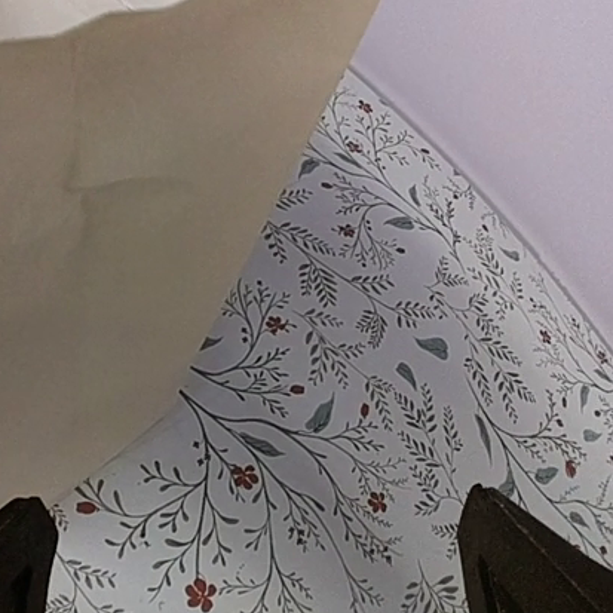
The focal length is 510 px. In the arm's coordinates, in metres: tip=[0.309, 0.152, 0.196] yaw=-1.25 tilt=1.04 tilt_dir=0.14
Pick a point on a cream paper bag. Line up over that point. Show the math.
Cream paper bag: at (117, 101)
Spot straight below the gripper: (154, 546)
Error right in the image ≈ -0.035 m
Error up in the image ≈ 0.044 m
Image right, in the arm's axes = (cos(yaw), sin(yaw)) = (cos(-1.25), sin(-1.25)) = (0.315, -0.949)
Image up, in the arm's axes = (-sin(yaw), cos(yaw)) = (0.949, 0.315)
Move = error right × image right + error up × image up = -0.035 × (0.315, -0.949) + 0.044 × (0.949, 0.315) = (0.031, 0.047) m
Goal = tip + move = (0.309, 0.152) + (0.031, 0.047) = (0.340, 0.199) m
Length of the move = √(0.031² + 0.047²) = 0.056 m
Lined up to begin with (within 0.02 m)? 0.056 ≥ 0.02, so no
